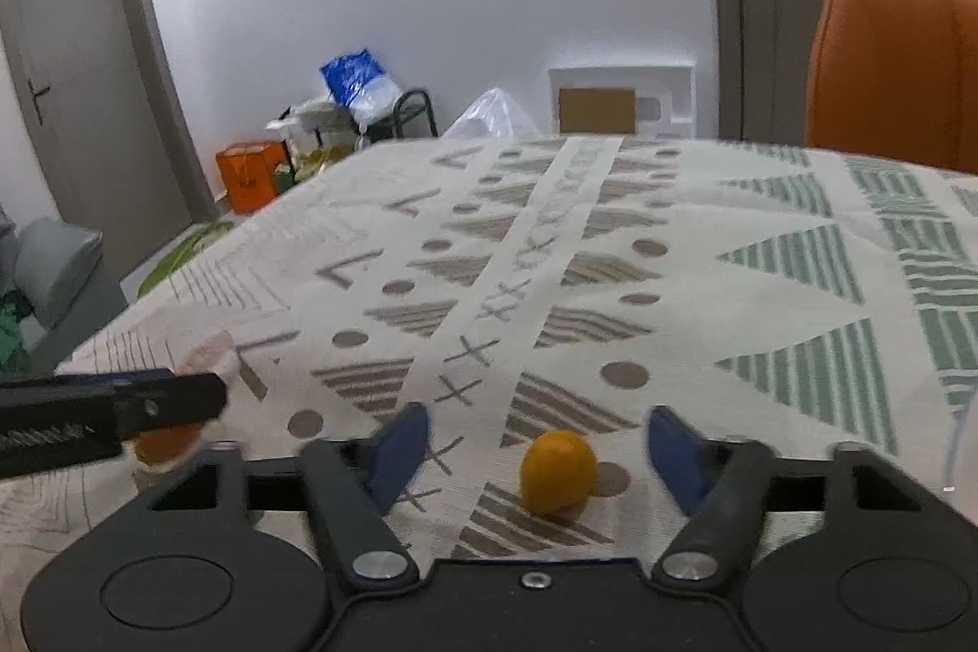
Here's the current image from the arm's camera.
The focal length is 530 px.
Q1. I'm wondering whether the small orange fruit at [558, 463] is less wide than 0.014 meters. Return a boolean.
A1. false

